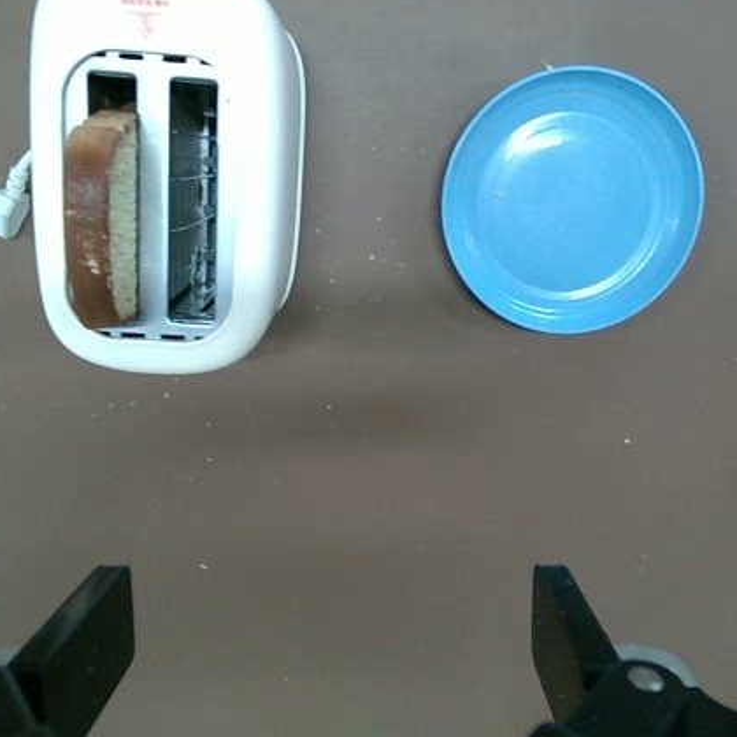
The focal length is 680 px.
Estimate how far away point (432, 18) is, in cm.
49.6
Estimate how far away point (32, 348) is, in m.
0.535
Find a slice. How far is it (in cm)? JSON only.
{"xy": [100, 153], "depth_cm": 30.3}
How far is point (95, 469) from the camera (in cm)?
56.1
